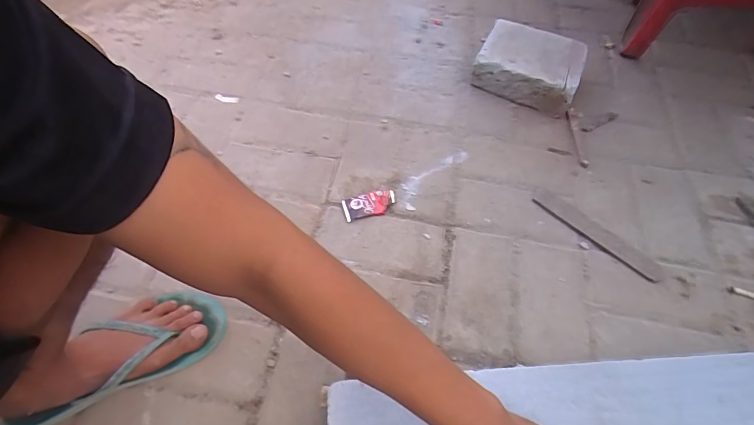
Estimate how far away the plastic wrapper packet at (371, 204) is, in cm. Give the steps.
Opposite edges: (343, 211), (395, 198)
True size ≈ 9.1 cm
Size in pixels = √((395 - 343)² + (211 - 198)²) = 54 px
Focal length ≈ 400 px
Depth = focal length · true size / size in pixels = 400 · 9.1 / 54 = 67.4 cm
